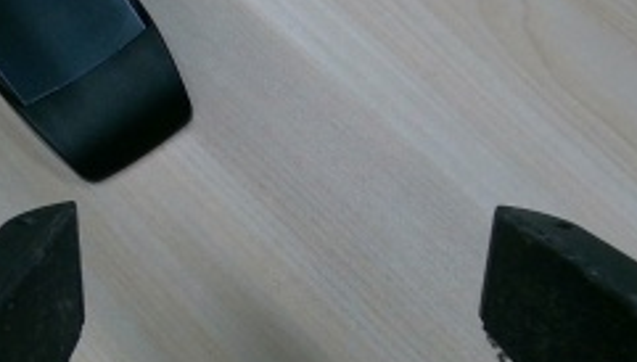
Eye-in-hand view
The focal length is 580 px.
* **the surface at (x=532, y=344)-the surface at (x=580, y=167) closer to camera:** the surface at (x=532, y=344)
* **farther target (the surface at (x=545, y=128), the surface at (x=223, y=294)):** the surface at (x=545, y=128)
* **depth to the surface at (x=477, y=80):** 18.7 centimetres
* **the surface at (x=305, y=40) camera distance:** 18.4 centimetres
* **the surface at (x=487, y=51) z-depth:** 19.1 centimetres
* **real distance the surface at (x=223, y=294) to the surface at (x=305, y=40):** 8.3 centimetres
